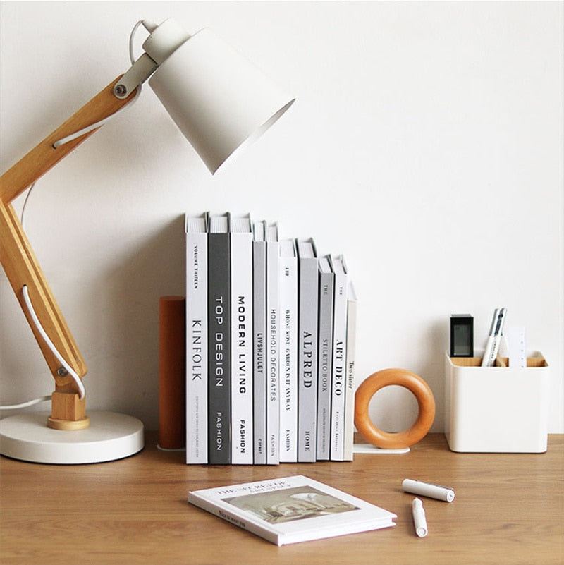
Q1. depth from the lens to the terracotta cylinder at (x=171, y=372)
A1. 147.6 centimeters

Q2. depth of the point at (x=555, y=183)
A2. 154.6 centimeters

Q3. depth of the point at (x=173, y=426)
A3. 148.1 centimeters

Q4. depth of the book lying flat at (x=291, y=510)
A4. 128.2 centimeters

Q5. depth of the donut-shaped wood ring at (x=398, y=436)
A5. 149.3 centimeters

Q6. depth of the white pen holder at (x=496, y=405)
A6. 147.7 centimeters

